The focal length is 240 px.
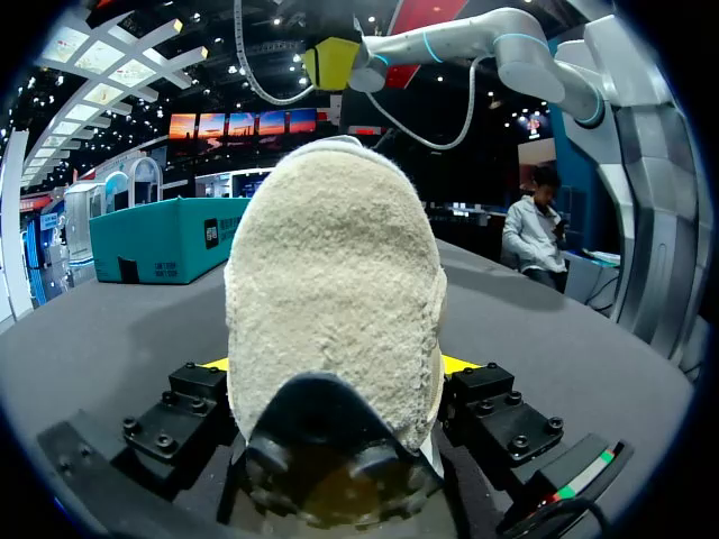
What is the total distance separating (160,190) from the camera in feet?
14.243

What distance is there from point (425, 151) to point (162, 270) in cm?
278.3

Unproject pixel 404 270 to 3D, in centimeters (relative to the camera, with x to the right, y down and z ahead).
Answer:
(1.4, 0.0, 6.3)

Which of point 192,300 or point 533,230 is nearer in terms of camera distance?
point 192,300

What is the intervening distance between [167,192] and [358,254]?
6713mm

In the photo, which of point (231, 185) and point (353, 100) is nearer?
point (353, 100)

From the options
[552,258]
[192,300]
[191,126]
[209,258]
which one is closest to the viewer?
[192,300]

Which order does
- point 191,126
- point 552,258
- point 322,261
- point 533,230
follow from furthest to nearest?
point 191,126, point 533,230, point 552,258, point 322,261

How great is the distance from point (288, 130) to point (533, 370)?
20.096 ft

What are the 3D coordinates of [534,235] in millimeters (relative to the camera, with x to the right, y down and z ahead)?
(1216, -225, 1236)

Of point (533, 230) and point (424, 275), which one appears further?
point (533, 230)

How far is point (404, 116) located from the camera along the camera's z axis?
2.145 m

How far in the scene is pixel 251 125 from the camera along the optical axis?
4.646 m

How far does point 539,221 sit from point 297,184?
176.5cm

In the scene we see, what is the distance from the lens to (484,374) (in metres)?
0.067

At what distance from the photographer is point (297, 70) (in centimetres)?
386.2

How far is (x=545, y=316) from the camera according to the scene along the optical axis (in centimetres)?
21.6

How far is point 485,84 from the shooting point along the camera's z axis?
3106 millimetres

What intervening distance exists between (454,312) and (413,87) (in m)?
5.008

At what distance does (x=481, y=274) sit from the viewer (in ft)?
1.266

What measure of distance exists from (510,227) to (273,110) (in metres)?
5.754

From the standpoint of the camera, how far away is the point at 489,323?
21.6 centimetres

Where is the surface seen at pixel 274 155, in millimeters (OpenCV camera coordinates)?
(-1852, -2718, 5032)
